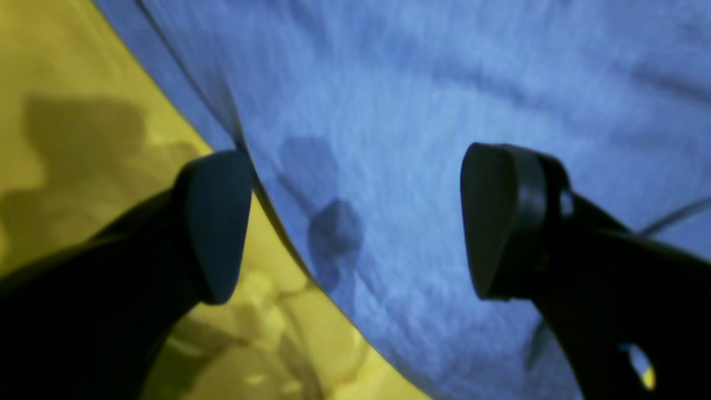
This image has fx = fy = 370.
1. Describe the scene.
Two dark gripper fingers reach in from the bottom corners over a piece of blue fabric. The fabric has a diagonal edge, with a bright yellow surface showing at the left and bottom. The view is close up and rather blurry, with some soft shadows.
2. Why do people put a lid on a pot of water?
A lid traps heat, so the water boils faster.
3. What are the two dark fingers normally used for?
Gripping and picking things up.
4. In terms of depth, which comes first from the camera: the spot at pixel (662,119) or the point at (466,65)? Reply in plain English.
Looking at the spot at pixel (662,119) and the point at (466,65), what sits nearer the lens is the point at (466,65).
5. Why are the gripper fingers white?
They aren't white; the gripper fingers are black.
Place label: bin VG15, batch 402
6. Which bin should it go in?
VG15
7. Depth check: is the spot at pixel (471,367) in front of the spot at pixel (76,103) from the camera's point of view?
no
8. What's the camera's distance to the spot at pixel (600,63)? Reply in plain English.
From the viewpoint of this photo, the spot at pixel (600,63) is 10.9 inches away.
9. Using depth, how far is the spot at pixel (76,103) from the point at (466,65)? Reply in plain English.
The straight-line distance between the spot at pixel (76,103) and the point at (466,65) is 8.8 inches.
